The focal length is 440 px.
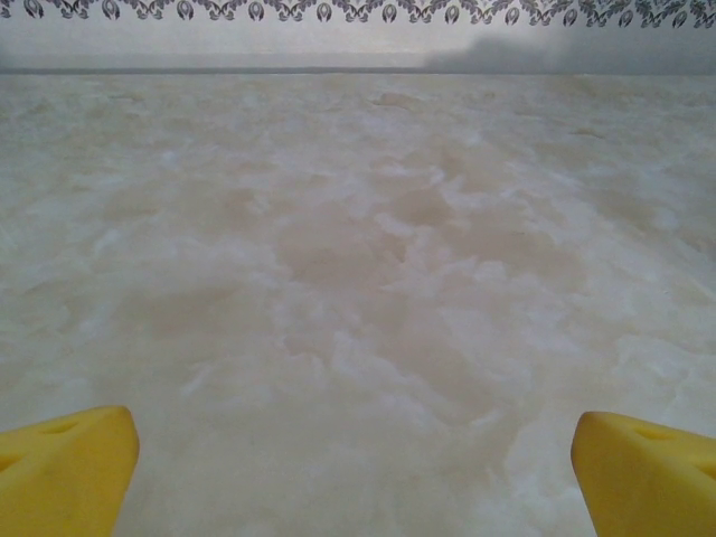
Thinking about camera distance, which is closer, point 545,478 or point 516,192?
point 545,478

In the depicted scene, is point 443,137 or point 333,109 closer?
point 443,137

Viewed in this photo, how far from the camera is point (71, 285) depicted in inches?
8.36

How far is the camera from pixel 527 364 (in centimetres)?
19.5

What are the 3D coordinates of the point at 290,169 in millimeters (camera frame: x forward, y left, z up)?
(290, 40, 68)

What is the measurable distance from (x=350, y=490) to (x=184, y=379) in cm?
8.1

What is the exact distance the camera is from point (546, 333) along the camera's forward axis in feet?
0.68

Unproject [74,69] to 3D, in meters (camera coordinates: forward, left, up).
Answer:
(0.392, 0.249, 0.182)

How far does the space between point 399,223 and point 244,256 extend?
3.59 inches

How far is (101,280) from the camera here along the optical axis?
0.22 metres

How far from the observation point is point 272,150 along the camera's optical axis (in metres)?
0.31

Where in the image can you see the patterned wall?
[358,9]

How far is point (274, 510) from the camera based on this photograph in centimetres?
14.9

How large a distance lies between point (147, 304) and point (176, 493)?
0.09 m

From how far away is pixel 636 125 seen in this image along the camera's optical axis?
362 millimetres

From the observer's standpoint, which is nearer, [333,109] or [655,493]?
[655,493]

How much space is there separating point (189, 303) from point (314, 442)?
0.298 feet

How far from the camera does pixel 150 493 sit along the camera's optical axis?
151mm
